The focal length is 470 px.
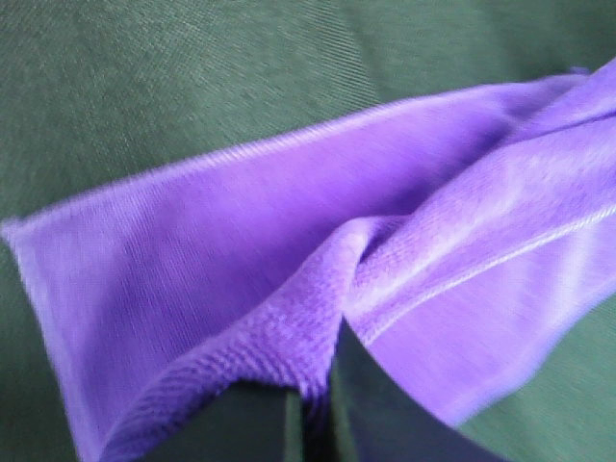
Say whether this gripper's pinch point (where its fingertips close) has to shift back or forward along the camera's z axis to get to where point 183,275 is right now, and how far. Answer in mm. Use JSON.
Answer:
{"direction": "forward", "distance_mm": 52}

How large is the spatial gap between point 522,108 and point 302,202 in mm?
122

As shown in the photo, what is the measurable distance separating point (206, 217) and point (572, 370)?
18.6 cm

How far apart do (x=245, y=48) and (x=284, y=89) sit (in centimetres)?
2.4

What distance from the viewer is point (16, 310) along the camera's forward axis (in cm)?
15.8

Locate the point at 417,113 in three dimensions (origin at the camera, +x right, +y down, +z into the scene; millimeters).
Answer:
(52, -45, 221)

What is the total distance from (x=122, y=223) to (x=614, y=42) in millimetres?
299

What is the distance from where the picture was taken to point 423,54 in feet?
0.78

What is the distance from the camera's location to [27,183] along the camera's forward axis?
16.7 cm

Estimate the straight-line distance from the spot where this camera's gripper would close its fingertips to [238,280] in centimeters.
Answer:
6.1

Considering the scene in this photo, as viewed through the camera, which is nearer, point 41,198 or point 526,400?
point 41,198

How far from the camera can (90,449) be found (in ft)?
0.50

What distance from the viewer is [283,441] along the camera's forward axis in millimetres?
63

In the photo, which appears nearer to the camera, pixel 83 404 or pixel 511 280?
pixel 83 404

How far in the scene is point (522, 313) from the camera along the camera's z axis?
0.705 feet

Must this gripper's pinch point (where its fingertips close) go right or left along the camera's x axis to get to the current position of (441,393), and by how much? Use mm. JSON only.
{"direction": "right", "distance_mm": 55}

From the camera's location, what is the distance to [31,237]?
0.533 ft

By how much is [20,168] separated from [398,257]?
0.448 feet

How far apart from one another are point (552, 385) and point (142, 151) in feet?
0.69

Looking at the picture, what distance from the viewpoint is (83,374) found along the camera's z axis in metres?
0.16

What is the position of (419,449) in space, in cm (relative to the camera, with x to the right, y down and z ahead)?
(1.4, 3.0, 6.0)

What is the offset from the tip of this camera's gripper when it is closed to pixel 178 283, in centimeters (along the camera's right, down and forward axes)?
(-4.6, -0.5, 5.0)

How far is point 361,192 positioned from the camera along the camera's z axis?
0.662 ft

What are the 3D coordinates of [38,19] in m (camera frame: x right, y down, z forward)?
(-0.101, -0.072, 0.181)

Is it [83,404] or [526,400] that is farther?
[526,400]
